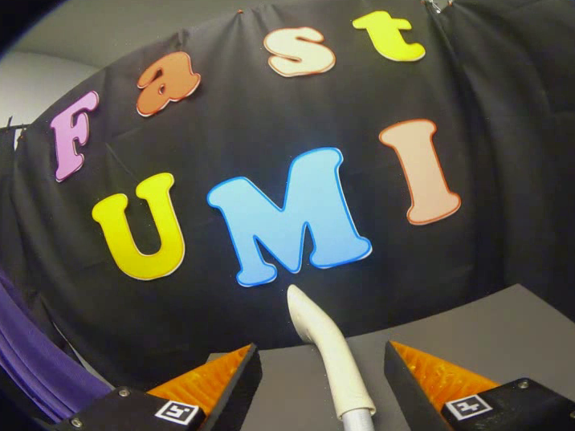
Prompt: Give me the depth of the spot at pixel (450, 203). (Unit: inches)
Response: 24 inches

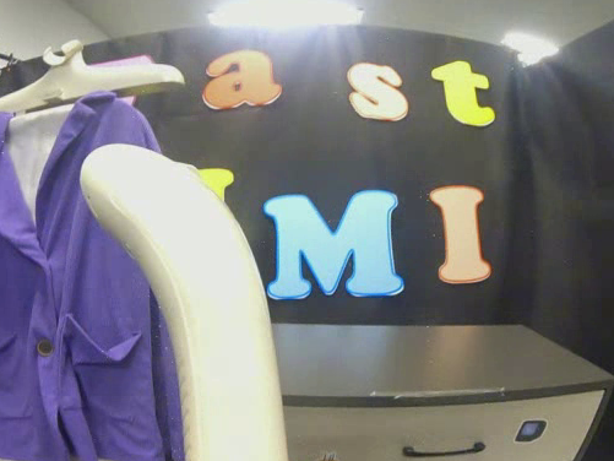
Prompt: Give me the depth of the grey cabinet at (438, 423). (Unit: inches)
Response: 16 inches

